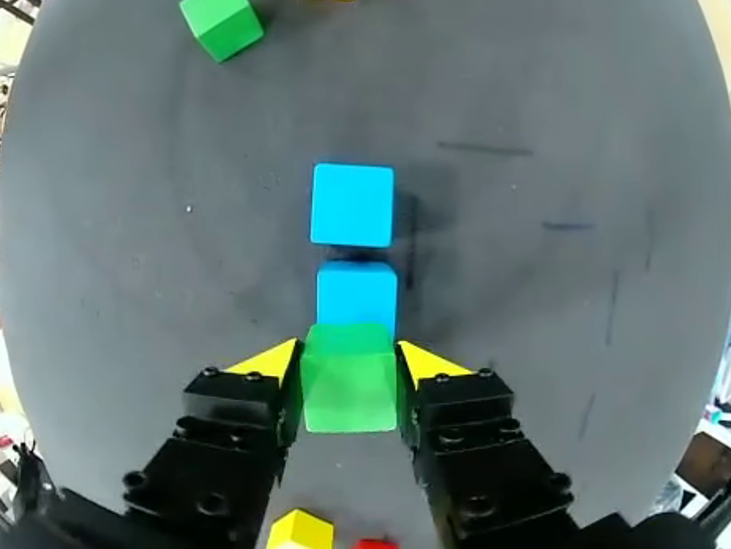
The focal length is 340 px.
<question>Quick one: depth of the surface at [244, 168], in centimeters? Write numbers in words.</question>
<answer>Fifteen centimetres</answer>
<question>quick q: the surface at [455, 284] under 32 centimetres from the cam?</question>
<answer>Yes</answer>
<question>Work out how far the green cube at pixel [351, 378] is from the camera's viewpoint. Give it in centimeters. Write numbers in words.</question>
<answer>Ten centimetres</answer>
<question>Depth estimate for the surface at [294, 102], please. Give it in centimeters. Write numbers in words.</question>
<answer>Fourteen centimetres</answer>
